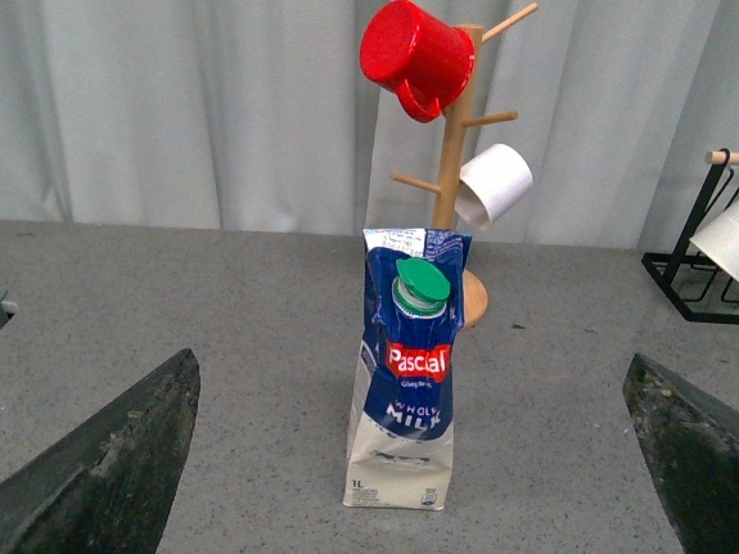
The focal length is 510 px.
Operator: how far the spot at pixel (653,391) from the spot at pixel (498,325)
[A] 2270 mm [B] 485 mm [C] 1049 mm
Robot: [B]
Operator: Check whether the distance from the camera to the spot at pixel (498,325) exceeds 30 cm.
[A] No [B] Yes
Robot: [B]
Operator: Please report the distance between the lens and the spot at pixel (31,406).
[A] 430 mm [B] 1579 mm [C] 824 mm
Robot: [A]
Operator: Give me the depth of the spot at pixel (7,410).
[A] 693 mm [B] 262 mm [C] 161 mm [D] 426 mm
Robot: [D]
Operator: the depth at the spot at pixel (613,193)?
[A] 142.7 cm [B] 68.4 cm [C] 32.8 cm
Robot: [B]
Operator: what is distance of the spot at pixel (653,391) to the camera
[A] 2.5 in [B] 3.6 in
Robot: [B]
